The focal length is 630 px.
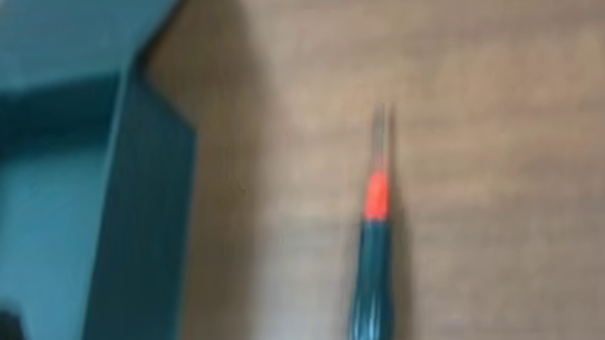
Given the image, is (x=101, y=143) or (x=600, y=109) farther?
(x=101, y=143)

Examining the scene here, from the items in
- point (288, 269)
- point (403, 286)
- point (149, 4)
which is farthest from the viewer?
point (149, 4)

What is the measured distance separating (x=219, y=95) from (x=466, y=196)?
0.176 metres

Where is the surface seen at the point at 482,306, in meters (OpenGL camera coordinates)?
(0.087, -0.065, -0.306)

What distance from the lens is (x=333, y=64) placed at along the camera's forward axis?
0.394m

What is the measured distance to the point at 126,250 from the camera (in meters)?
0.322

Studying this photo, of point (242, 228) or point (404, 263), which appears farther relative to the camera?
point (242, 228)

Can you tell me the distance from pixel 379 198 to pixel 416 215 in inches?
0.88

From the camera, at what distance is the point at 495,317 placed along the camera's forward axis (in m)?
0.302

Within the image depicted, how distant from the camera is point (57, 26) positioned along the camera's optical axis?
425 mm

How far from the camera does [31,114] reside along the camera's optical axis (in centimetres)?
38.5

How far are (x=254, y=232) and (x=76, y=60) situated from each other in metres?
0.141

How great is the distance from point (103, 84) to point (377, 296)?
18.7cm

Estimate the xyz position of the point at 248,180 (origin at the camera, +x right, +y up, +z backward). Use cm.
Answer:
(-3.2, -0.6, -38.0)

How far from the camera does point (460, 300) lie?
0.311m

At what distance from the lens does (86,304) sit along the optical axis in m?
0.290

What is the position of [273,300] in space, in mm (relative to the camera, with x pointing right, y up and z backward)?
(-15, -69, -344)

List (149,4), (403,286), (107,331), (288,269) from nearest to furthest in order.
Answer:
1. (107,331)
2. (403,286)
3. (288,269)
4. (149,4)

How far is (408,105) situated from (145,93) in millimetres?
150

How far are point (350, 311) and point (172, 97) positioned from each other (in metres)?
0.198

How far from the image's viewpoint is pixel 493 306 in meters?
0.304

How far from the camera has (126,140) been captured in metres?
0.330
